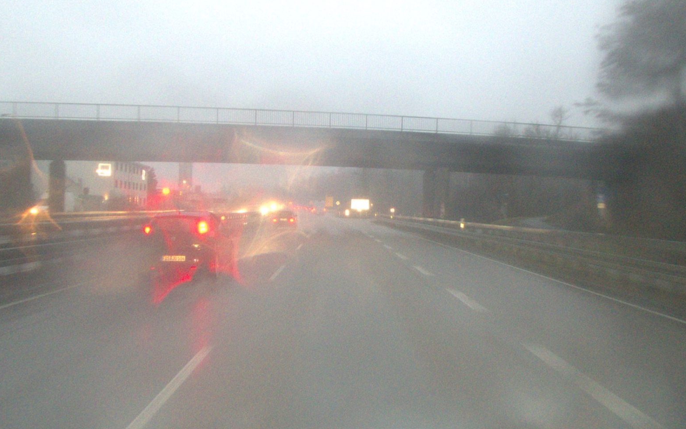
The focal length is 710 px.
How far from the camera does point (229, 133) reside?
152 feet

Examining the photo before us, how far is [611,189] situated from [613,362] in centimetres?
4388

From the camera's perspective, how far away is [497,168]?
5805 cm

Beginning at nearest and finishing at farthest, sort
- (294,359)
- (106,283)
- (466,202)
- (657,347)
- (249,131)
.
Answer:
(294,359) < (657,347) < (106,283) < (466,202) < (249,131)

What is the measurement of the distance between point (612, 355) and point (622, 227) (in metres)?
43.4

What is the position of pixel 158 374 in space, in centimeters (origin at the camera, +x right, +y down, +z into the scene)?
(-166, 138, 647)

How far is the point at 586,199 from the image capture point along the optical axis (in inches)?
1915

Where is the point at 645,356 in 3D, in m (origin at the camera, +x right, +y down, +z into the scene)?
(3.36, 1.51, 7.88)

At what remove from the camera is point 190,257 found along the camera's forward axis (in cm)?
1367

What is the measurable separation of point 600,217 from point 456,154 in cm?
1070

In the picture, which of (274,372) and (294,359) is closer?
(274,372)

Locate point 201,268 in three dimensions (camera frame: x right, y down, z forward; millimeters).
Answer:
(-2724, 988, 13761)

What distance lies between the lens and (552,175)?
49.1 m

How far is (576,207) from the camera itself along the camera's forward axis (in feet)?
160

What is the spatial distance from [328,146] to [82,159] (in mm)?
19009

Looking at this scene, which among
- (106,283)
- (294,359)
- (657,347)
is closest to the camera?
(294,359)

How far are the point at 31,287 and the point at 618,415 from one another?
11.4 meters

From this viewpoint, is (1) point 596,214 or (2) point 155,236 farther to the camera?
(1) point 596,214

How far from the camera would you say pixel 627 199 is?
47.8 meters

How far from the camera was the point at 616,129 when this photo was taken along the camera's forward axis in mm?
47917

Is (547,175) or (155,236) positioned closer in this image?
(155,236)

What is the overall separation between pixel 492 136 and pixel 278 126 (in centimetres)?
1479

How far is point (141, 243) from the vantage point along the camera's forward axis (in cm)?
1355
